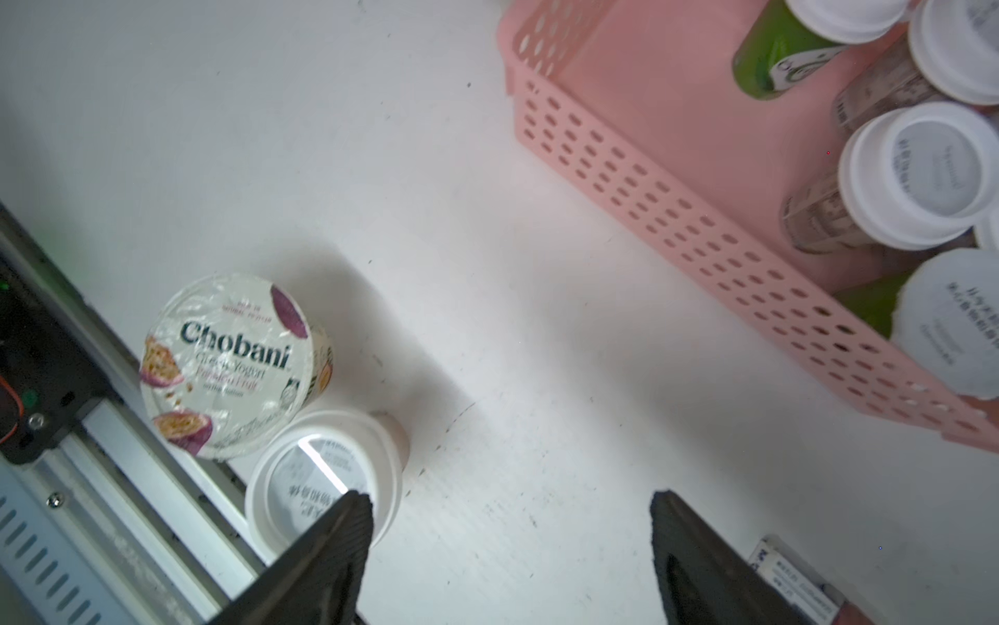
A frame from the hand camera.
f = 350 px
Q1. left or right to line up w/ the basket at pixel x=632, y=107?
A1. right

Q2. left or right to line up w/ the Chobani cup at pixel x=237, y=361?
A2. left

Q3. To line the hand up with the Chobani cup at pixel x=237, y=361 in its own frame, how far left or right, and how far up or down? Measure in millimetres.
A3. left by 148; down by 23

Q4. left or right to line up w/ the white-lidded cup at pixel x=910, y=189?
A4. right

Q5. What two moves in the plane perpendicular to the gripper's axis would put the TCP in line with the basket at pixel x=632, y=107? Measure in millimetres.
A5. right by 101; up by 98

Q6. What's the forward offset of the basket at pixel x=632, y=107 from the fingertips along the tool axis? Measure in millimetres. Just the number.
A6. 244

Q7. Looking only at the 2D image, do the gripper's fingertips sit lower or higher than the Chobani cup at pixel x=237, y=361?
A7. lower

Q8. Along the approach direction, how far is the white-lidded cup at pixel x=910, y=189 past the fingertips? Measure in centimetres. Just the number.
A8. 12.6

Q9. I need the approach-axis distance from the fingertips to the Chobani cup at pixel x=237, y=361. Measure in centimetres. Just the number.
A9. 10.0

